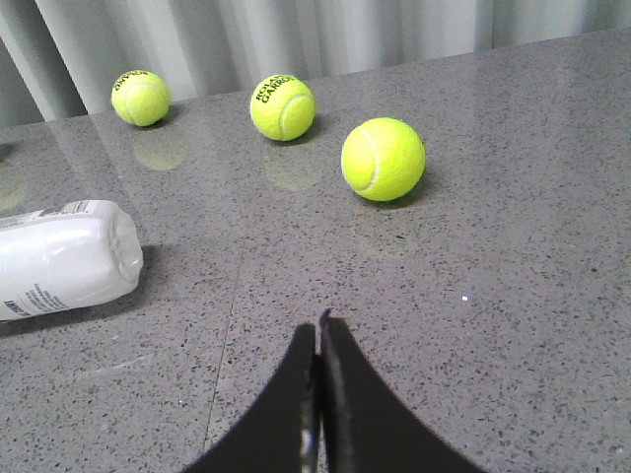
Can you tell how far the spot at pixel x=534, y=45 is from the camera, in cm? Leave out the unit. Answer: 61.4
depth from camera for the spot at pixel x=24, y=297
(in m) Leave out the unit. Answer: 0.314
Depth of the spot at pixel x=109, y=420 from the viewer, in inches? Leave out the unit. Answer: 11.0
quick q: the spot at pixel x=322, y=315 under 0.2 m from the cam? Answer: no
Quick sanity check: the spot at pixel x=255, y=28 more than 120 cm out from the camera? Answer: no
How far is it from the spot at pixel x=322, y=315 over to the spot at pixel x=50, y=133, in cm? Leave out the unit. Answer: 53.0
